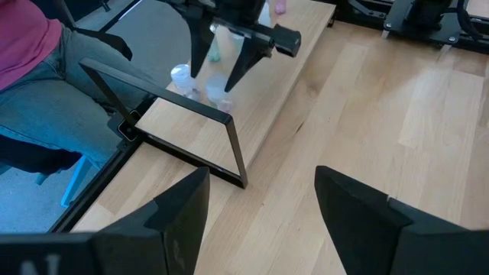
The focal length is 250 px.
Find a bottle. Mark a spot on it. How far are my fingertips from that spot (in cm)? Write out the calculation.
Where the fingertips would meet: pixel (269, 178), depth ≈ 10.9 cm
Bottle: pixel (186, 84), depth ≈ 36.6 cm
Ahead = object depth - fingertip depth = 36.6 - 10.9 = 25.7 cm
Right of the fingertips ≈ -10.1 cm
Down from the fingertips ≈ -9.7 cm
Total distance = √(ahead² + right² + down²) = √(25.7² + (-10.1)² + (-9.7)²) = 29.3 cm
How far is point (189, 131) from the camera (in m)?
0.383
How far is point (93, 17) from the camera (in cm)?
239.2
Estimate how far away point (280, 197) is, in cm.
35.6
